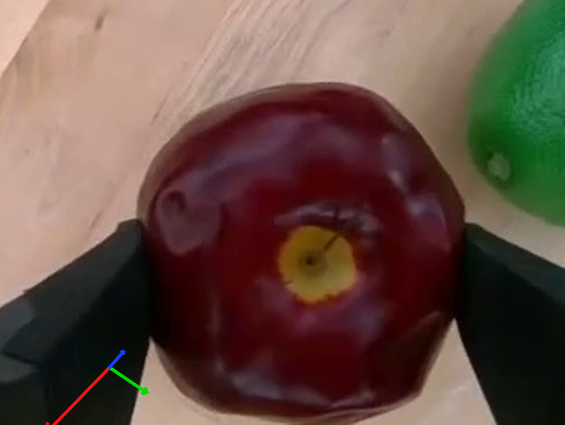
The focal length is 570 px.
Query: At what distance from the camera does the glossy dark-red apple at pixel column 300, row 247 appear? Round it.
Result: 9 cm
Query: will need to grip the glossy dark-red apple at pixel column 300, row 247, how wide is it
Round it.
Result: 5 cm
